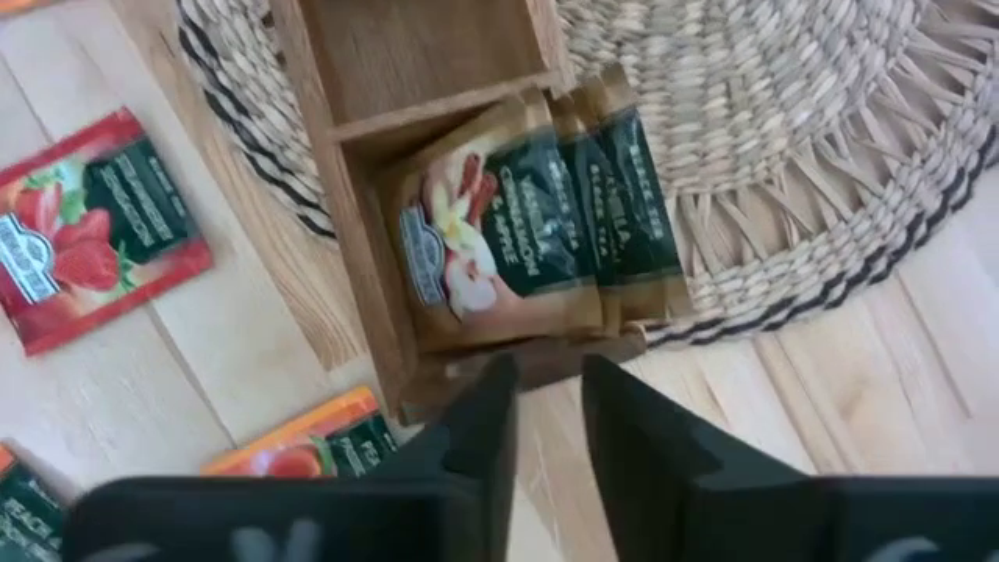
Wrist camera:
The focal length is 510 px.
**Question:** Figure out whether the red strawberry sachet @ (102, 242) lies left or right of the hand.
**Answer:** Left

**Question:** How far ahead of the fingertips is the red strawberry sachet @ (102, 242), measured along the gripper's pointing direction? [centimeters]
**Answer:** Approx. 8.3 centimeters

